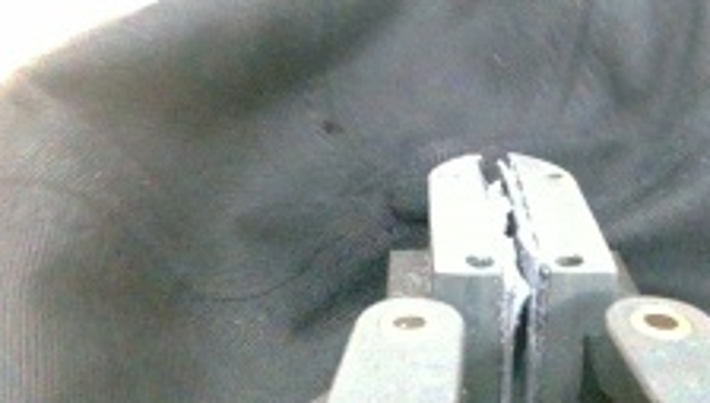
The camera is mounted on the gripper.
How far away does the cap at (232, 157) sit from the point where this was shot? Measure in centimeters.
17.4
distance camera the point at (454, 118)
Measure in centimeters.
17.9
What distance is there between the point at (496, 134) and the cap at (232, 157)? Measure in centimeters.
6.7
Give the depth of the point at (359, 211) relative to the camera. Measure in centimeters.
17.1
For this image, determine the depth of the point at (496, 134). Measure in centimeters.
17.8
